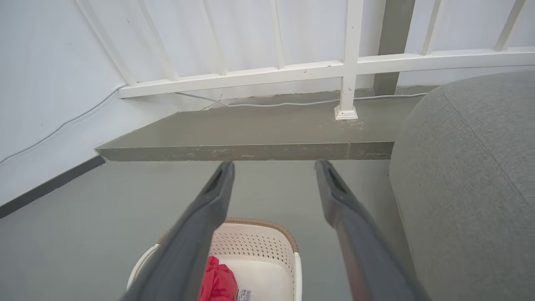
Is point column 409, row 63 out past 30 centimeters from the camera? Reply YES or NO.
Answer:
YES
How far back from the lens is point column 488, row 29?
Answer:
Looks like 66.2 centimeters.
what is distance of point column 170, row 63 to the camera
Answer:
Depth: 70.5 centimeters.
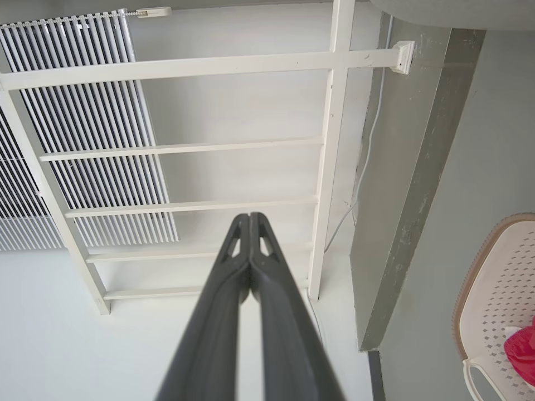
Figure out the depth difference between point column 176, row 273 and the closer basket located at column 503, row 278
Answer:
Point column 176, row 273 is farther by 65.2 centimeters.
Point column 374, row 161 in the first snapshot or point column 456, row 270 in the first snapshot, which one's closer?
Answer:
Looks like point column 456, row 270 in the first snapshot.
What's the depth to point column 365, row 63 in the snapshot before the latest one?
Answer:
I'd estimate 58.9 centimeters.
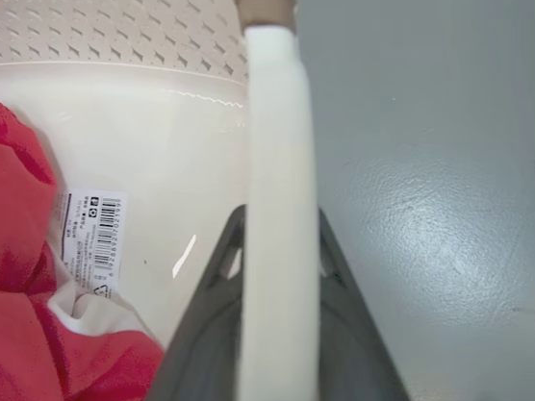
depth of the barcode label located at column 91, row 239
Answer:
Somewhere near 23.8 centimeters.
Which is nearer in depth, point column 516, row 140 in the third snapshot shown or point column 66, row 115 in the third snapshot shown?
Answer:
Point column 66, row 115 in the third snapshot shown sits closer.
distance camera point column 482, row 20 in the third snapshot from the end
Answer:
The depth is 64.9 centimeters.
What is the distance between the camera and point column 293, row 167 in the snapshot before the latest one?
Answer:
The depth is 110.7 centimeters.
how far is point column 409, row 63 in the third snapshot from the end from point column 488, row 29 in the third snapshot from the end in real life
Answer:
Straight line: 42.5 centimeters.
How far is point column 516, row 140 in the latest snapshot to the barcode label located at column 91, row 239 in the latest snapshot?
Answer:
Somewhere around 29.6 centimeters.
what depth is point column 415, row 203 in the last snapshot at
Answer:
Point column 415, row 203 in the last snapshot sits about 35.4 centimeters away.
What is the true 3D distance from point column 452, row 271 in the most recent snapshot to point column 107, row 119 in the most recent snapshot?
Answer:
approx 25.6 centimeters
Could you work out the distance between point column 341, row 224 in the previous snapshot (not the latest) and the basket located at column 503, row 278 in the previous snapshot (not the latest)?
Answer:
The distance is about 73.9 centimeters.
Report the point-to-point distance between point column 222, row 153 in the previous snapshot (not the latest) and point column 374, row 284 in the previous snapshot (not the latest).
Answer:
About 71.2 centimeters, straight-line.
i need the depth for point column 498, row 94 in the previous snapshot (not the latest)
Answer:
Its depth is about 54.5 centimeters.
